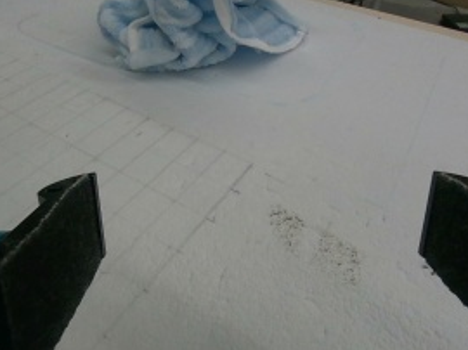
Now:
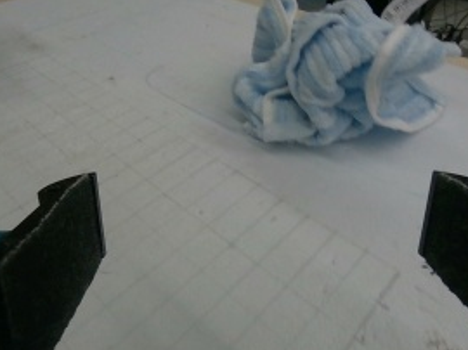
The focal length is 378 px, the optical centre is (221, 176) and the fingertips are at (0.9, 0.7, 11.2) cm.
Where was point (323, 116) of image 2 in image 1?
[182, 36]
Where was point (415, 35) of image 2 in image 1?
out of view
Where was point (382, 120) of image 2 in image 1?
[239, 38]
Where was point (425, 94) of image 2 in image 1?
[289, 23]
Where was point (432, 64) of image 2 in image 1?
out of view
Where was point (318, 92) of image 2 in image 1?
[172, 11]
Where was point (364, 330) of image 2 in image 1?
[216, 211]
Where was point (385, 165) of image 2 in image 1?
[251, 84]
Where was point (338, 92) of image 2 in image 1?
[190, 9]
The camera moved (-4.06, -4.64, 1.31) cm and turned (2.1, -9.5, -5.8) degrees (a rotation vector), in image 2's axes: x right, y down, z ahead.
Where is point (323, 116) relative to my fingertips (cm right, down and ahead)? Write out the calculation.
Same point in image 1: (182, 36)
Lens distortion: small
With the camera's turn undone = (182, 36) rotated by (-2.1, 9.5, 5.8) degrees = (258, 52)
Parallax in x = 258 - 323 = -65 px
Pixels from centre = 258 - 221 = 37 px
Depth = (focal length * move right - pixels from centre * move ahead) / parallax = (378 * (-4.06) - 37 * 1.31) / (-65) = (-1534.68 - 48.47) / (-65) = -1583.15 / (-65) = 24.4 cm
Right of the camera = (x - centre x) * depth / focal length = (323 - 221) * 24.4 / 378 = 6.6 cm
Down from the camera = (y - centre y) * depth / focal length = (116 - 176) * 24.4 / 378 = -3.9 cm
From the fingertips = (right, down, depth) - fingertips = (6.6, -3.9, 24.4) - (0.9, 0.7, 11.2) = (5.7, -4.6, 13.2) cm
Between the fingers? no
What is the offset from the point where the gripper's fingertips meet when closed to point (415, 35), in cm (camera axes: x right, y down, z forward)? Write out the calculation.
Same point in image 1: out of view, so can't triangulate
Estimated depth: about 21.9 cm
Right of the camera = (x - centre x) * depth / focal length = (415 - 221) * 21.9 / 378 = 11.2 cm
Down from the camera = (y - centre y) * depth / focal length = (35 - 176) * 21.9 / 378 = -8.2 cm
From the fingertips = (right, down, depth) - fingertips = (11.2, -8.2, 21.9) - (0.9, 0.7, 11.2) = (10.3, -8.9, 10.7) cm
Between the fingers? no
